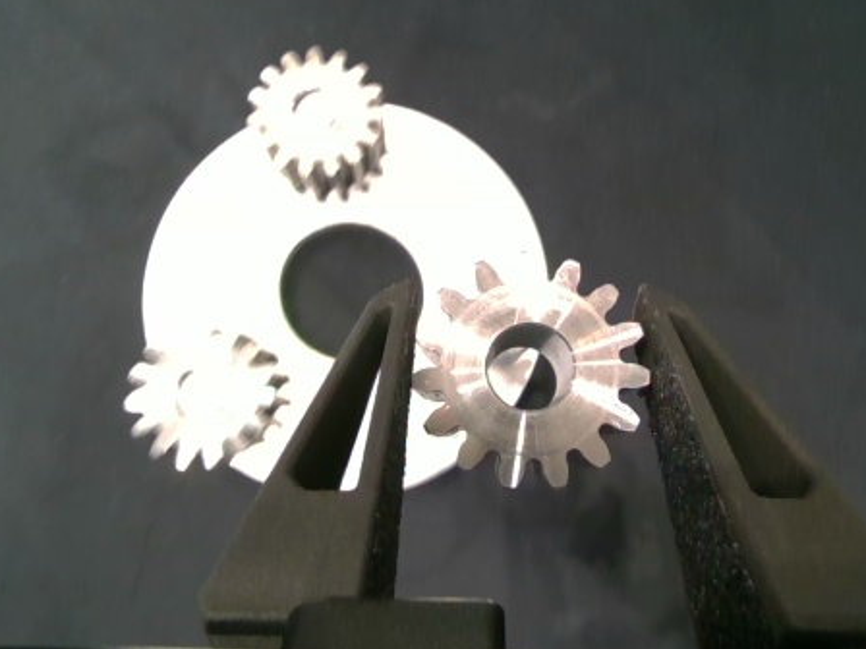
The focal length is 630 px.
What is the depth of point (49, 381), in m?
0.209
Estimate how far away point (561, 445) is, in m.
0.107
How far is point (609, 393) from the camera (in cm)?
11.0
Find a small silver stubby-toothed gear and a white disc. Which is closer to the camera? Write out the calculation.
Small silver stubby-toothed gear: at (314, 118), depth ≈ 19.8 cm
White disc: at (443, 201), depth ≈ 22.8 cm
Compare the depths: 19.8 < 22.8
Closer: small silver stubby-toothed gear
